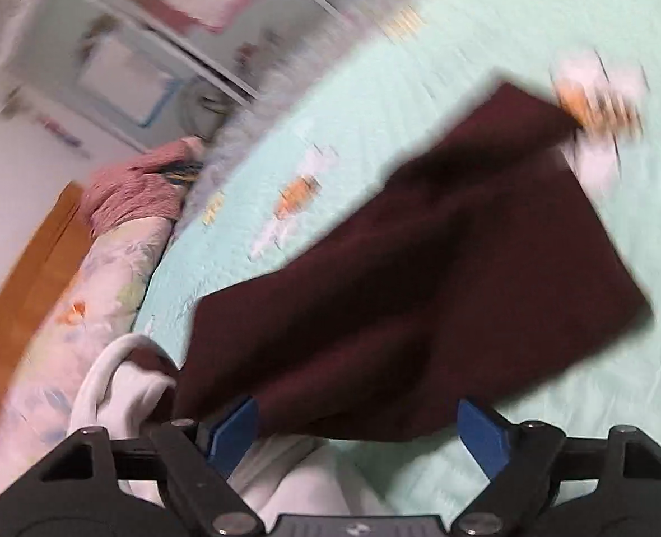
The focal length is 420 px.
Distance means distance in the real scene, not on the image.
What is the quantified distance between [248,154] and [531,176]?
877 mm

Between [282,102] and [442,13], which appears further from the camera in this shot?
[282,102]

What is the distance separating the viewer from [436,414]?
17.5cm

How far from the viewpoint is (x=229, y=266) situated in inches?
24.84

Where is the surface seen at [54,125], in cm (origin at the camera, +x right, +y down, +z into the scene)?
(-165.9, -88.4, 199.8)

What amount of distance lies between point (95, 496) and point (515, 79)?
0.39 meters

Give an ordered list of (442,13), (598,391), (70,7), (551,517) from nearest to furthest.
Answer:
(551,517)
(598,391)
(442,13)
(70,7)

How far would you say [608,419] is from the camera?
0.450 ft

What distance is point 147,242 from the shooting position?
3.938ft

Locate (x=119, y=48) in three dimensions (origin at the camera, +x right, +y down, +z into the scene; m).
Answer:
(-1.261, -1.321, 2.001)

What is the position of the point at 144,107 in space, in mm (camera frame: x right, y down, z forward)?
(-1163, -1015, 2283)

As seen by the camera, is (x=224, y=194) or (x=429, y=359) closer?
(x=429, y=359)

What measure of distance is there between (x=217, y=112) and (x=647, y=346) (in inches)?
100.86

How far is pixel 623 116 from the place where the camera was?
0.20 metres

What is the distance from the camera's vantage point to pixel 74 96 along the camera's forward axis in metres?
2.16

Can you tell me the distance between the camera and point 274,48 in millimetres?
2106

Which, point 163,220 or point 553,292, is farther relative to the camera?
point 163,220

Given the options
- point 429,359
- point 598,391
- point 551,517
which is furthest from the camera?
point 429,359

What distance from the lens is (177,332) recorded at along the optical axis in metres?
0.68

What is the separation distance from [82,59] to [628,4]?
2.72 metres

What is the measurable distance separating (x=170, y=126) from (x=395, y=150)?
2387mm

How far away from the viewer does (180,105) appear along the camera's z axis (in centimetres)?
230.0

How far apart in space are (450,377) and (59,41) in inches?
112.22
